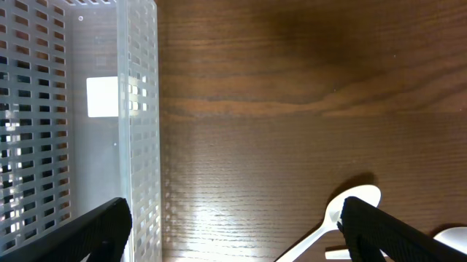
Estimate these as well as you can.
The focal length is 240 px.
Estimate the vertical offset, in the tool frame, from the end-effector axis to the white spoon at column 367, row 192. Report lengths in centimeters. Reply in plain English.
The up/down move of the end effector in its own frame that lines it up with the white spoon at column 367, row 192 is 8.7 centimeters down.

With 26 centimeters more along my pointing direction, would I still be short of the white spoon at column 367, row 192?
Nope

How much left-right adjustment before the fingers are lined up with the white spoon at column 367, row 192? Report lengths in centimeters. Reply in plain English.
13.8 centimeters right to line up with the white spoon at column 367, row 192.

